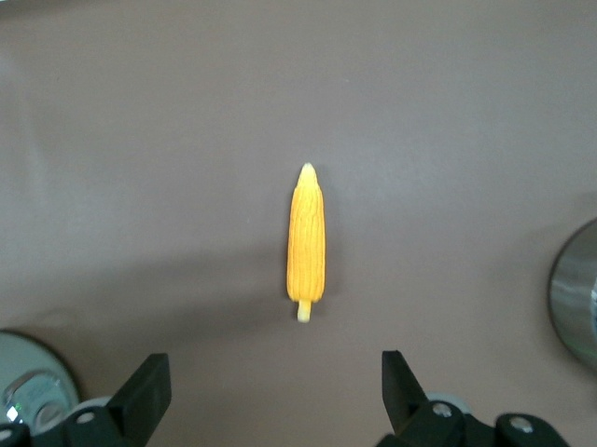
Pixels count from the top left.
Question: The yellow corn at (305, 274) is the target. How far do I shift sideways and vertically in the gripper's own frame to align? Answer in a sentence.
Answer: In gripper coordinates, pointing the fingers straight at the yellow corn at (305, 274) calls for a shift of 20mm to the right and 40mm down.

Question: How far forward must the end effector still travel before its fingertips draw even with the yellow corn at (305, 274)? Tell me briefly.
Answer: 303mm or so.

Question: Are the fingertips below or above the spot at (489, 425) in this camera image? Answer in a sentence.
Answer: The fingertips appear above the spot at (489, 425) in the camera image.

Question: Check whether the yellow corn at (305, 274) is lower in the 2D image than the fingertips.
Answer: No.

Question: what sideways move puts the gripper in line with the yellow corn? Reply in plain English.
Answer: 20mm to the right to line up with the yellow corn.

